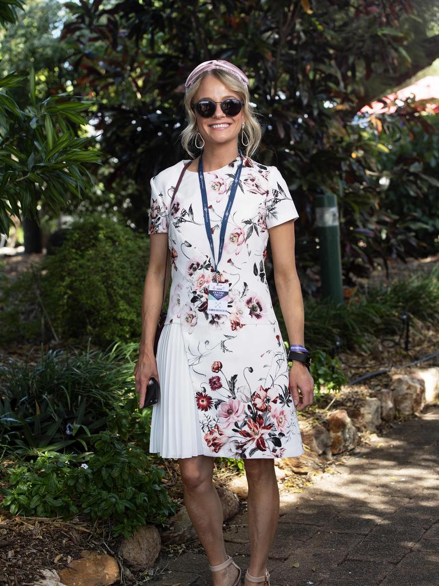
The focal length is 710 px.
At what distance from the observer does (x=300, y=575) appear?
2947 mm

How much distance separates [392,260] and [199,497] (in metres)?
7.43

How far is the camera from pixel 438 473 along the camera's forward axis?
13.3 feet

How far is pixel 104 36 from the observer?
6.51 metres

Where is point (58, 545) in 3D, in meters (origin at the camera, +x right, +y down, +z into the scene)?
(-0.66, 1.03, 2.92)

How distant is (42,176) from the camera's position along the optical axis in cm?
317

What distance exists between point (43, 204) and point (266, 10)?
14.9 ft

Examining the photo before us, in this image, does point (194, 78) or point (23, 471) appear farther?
point (23, 471)

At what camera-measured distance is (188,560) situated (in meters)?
3.14

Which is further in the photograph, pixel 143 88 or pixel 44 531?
pixel 143 88

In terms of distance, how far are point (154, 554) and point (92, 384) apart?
47.0 inches

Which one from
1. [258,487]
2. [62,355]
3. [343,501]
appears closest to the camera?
[258,487]

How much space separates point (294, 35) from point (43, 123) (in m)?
3.77

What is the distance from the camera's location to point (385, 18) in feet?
20.6

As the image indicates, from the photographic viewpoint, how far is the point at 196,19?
6293 mm

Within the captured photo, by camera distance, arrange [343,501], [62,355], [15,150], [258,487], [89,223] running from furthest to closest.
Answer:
[89,223]
[62,355]
[343,501]
[15,150]
[258,487]

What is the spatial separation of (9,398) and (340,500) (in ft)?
6.20

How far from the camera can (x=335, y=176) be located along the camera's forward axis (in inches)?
253

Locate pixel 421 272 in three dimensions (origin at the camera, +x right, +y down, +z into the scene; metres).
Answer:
(2.50, -0.25, 8.82)

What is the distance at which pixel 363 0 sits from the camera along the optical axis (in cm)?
610

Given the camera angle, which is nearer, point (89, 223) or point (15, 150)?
point (15, 150)

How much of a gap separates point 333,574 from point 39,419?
5.56ft

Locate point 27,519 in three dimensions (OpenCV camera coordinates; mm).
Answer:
(-810, 955, 3004)
